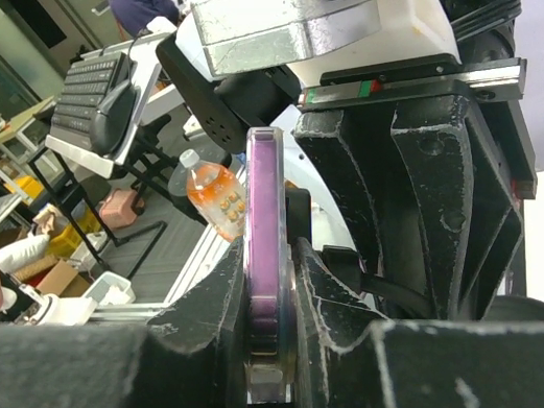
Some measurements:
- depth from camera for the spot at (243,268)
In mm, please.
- 112 mm
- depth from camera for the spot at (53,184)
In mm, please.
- 2600 mm
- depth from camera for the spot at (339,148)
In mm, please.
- 162 mm
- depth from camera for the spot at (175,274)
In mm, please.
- 2310 mm
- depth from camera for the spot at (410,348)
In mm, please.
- 34 mm
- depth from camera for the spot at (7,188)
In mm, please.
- 3377 mm
